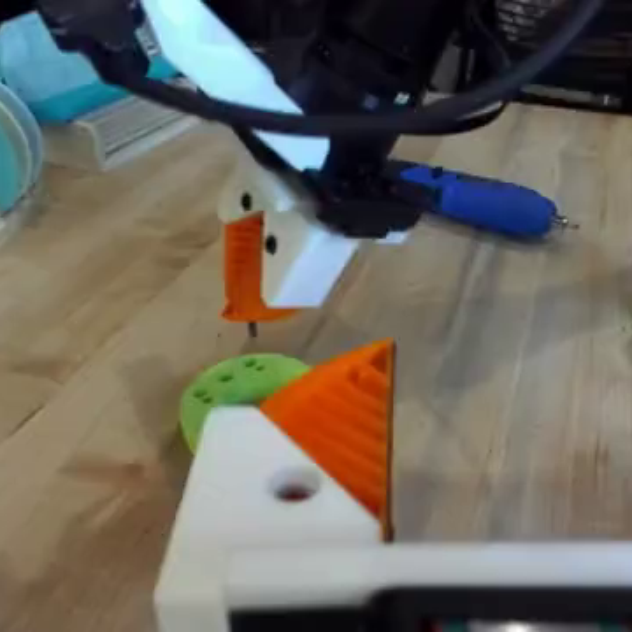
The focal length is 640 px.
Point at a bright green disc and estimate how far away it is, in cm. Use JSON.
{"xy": [243, 378], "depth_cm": 39.5}
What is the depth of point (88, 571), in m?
0.309
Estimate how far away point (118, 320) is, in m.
0.473
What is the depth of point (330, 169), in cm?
29.3
